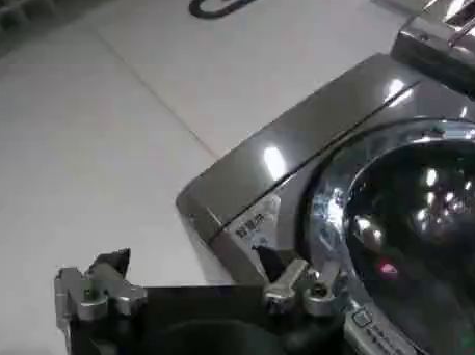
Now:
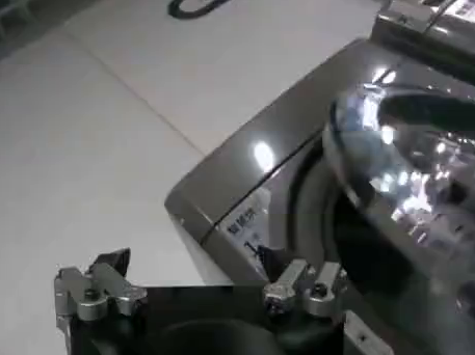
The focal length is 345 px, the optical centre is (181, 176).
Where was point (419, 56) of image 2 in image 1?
[438, 75]
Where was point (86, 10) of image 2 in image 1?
[108, 4]
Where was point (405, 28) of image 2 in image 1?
[427, 46]
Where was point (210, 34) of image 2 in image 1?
[229, 36]
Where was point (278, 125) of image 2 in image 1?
[292, 133]
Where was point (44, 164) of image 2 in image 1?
[56, 153]
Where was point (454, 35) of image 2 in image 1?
out of view
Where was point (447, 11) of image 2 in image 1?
[470, 32]
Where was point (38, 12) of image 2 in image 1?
[61, 3]
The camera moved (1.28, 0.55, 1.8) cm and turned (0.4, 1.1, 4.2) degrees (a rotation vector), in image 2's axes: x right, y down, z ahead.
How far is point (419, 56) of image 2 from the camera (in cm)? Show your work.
Match in image 1: (438, 75)
Lens distortion: small
Without the rotation = (438, 75) rotated by (-0.4, -1.1, -4.2) degrees = (419, 61)
Disparity in y = 61 - 56 = 5 px, too small to triangulate
Depth by eye ≈ 84.5 cm
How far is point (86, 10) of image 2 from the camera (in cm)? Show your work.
Match in image 1: (108, 4)
Lens distortion: small
Without the rotation = (108, 4) rotated by (-0.4, -1.1, -4.2) degrees = (89, 12)
Disparity in x = 89 - 86 = 3 px, too small to triangulate
Depth by eye ≈ 263.7 cm
